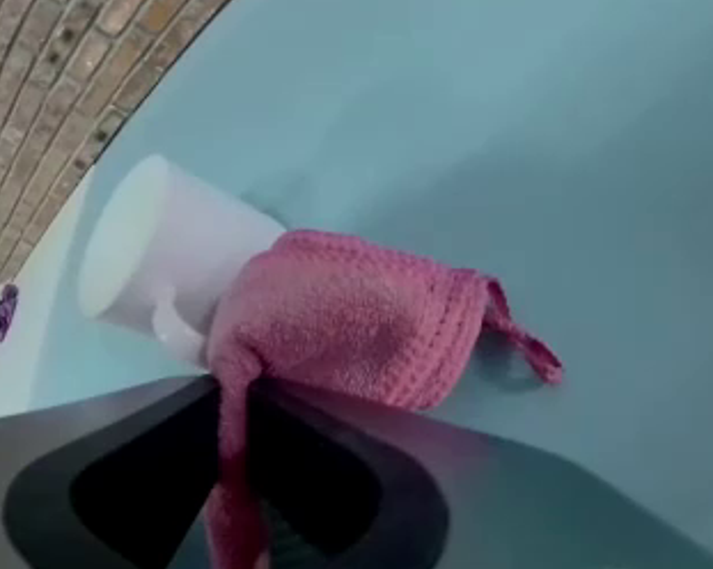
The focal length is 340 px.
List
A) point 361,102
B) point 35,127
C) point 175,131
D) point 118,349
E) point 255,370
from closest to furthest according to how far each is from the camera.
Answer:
point 255,370
point 361,102
point 118,349
point 175,131
point 35,127

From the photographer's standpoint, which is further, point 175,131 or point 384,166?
point 175,131

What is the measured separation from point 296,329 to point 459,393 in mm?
77

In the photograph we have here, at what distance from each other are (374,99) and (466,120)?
64 mm

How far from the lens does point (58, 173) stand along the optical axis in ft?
1.88

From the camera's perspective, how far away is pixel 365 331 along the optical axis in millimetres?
106

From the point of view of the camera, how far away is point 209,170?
0.28m

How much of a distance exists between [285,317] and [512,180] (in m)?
0.10

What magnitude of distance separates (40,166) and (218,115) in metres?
0.62

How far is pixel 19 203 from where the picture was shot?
23.27 inches

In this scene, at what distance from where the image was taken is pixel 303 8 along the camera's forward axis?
0.29 meters

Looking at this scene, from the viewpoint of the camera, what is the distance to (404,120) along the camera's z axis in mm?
178

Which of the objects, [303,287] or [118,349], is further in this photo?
[118,349]

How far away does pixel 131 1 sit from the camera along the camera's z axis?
36.8 cm

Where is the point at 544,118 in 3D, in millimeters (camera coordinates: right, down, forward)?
(84, -65, 138)

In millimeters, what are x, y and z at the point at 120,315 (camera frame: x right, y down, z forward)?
(-88, 16, 113)

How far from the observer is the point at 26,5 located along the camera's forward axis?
280mm

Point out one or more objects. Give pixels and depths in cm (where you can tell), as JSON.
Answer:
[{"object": "white mug", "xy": [161, 239]}, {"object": "pink cloth", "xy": [361, 313], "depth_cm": 10.5}]
